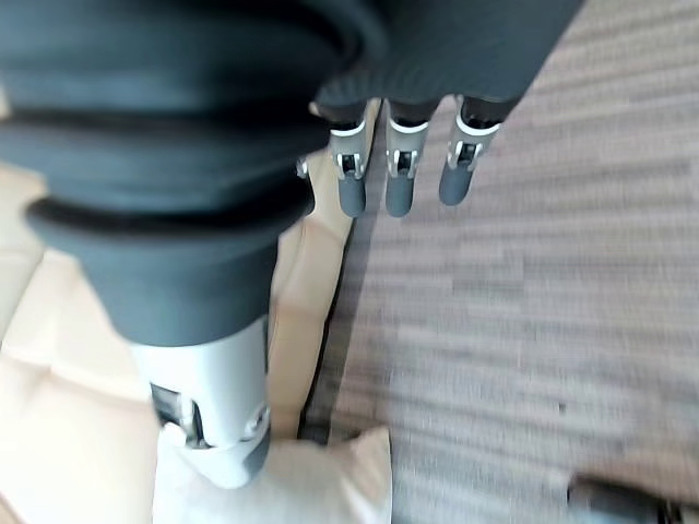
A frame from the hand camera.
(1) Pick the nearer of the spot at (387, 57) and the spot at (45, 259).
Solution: The spot at (387, 57).
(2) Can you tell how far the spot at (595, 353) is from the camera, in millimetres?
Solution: About 518 millimeters.
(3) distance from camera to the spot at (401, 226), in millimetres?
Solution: About 759 millimeters.
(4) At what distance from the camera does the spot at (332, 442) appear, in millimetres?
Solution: About 667 millimeters.
